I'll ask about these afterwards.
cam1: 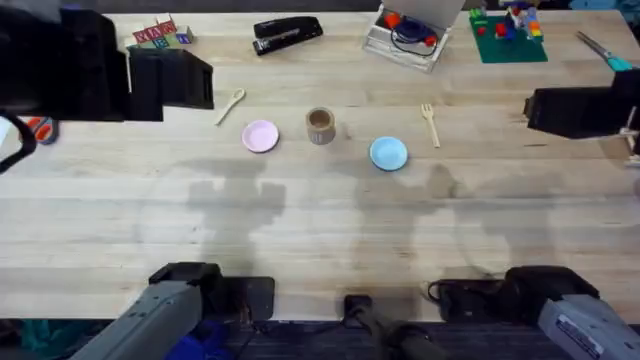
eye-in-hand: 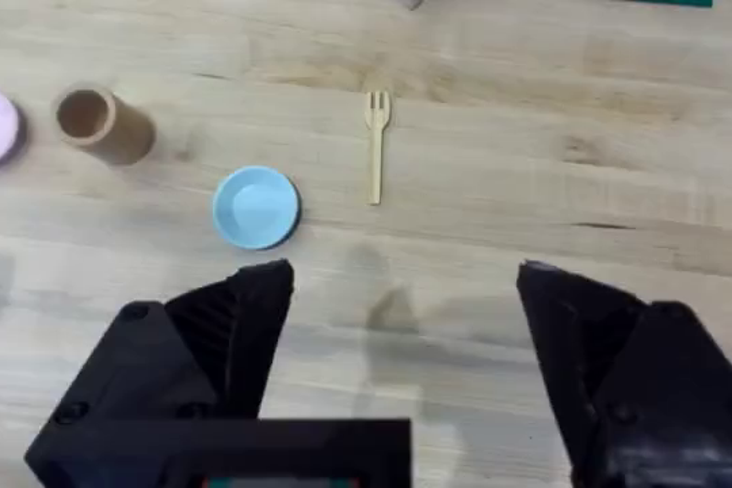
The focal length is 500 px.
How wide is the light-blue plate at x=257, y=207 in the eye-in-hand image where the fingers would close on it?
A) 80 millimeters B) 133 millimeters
A

